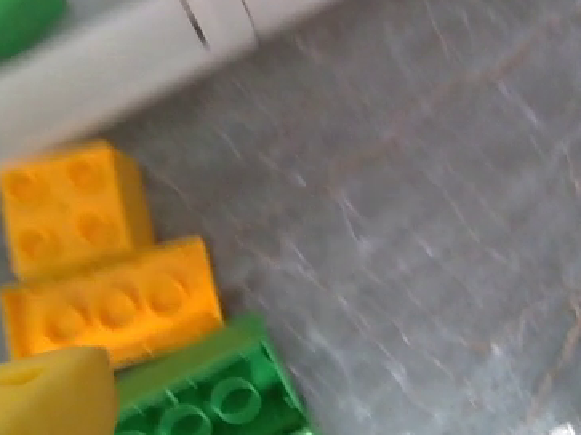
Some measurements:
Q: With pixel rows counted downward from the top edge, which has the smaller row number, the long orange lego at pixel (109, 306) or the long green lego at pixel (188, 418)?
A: the long orange lego
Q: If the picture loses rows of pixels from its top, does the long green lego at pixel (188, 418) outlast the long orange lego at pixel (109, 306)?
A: yes
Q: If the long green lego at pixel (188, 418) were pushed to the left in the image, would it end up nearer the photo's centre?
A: no
